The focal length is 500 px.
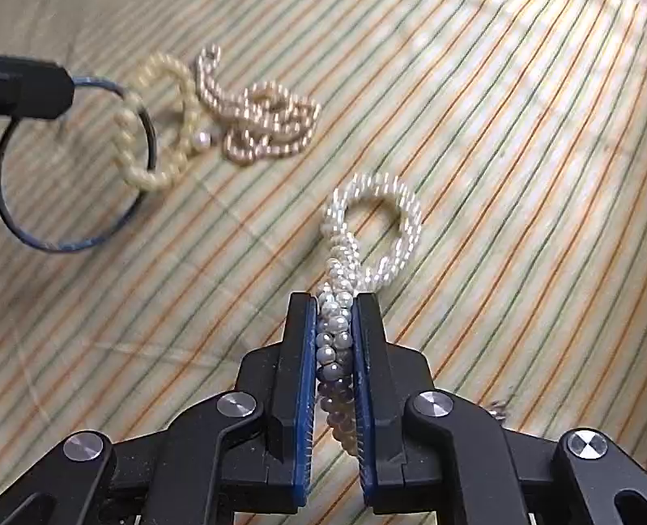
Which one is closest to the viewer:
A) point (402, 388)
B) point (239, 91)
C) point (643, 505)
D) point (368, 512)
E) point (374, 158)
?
point (643, 505)

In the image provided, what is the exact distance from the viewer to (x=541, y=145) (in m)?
0.20

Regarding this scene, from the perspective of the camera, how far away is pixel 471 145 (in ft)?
0.65

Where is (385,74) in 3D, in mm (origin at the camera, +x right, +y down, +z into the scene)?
(29, -85, 215)

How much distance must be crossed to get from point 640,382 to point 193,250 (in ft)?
0.60

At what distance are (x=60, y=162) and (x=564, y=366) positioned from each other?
24.0 cm

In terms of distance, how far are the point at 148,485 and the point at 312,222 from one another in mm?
137

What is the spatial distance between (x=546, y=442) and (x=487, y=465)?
16 mm

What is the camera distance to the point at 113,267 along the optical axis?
19.8 centimetres

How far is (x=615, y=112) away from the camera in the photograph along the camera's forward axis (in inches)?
7.73

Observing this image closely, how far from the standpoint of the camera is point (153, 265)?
0.20 metres

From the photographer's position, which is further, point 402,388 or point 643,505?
point 402,388

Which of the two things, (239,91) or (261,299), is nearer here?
(261,299)

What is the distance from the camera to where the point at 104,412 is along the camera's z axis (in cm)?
17.8

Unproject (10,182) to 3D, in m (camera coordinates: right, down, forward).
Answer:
(-0.162, -0.035, 0.219)

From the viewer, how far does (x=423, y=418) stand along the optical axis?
3.12 inches

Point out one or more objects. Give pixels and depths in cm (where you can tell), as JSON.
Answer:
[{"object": "thin blue bangle", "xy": [51, 234]}, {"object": "pinkish pearl strand", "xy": [266, 122]}, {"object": "striped sheet", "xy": [464, 45], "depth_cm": 21.7}, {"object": "twisted white pearl rope", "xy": [370, 213]}]

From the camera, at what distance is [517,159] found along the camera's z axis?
0.19 m
